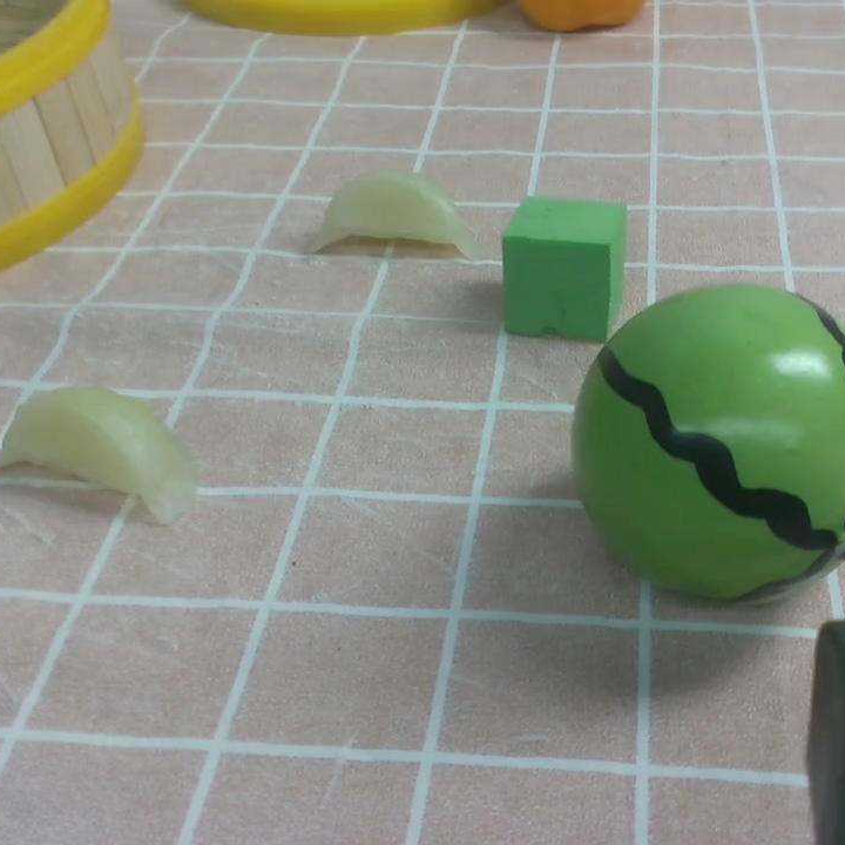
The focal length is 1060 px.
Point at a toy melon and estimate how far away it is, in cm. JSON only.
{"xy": [735, 444], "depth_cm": 22.3}
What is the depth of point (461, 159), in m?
0.45
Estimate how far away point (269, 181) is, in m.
0.44
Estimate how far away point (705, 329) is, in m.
0.23
